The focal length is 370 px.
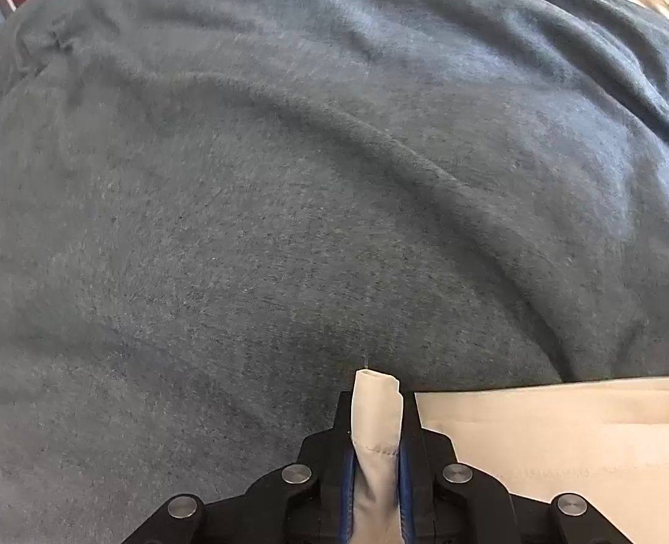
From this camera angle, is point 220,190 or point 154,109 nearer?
point 220,190

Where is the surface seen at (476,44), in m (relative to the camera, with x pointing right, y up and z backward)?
(0.082, 0.144, -0.190)

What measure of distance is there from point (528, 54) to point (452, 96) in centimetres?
7.0

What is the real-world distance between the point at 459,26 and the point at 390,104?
0.310 ft

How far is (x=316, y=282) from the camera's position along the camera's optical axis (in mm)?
131

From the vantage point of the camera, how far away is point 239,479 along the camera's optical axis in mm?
110

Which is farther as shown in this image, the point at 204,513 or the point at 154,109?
the point at 154,109

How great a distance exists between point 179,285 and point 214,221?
0.029m

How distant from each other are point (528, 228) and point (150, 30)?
304mm

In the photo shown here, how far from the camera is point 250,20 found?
21.4cm

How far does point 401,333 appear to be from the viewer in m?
0.121

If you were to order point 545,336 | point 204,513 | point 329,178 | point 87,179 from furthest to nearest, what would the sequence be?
point 87,179, point 329,178, point 545,336, point 204,513

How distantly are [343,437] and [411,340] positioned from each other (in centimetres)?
4.3

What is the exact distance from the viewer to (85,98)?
212 mm

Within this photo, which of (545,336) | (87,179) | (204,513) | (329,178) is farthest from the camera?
(87,179)

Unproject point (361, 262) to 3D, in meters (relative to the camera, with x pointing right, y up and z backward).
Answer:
(0.010, 0.003, -0.132)

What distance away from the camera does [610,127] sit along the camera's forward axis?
156mm

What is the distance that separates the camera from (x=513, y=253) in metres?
0.123

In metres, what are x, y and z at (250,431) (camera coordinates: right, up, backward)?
(-0.029, -0.053, -0.116)

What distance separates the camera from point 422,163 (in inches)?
5.52

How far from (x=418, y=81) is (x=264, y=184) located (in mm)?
103

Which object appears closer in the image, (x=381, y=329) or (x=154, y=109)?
(x=381, y=329)

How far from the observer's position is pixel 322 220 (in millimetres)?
140
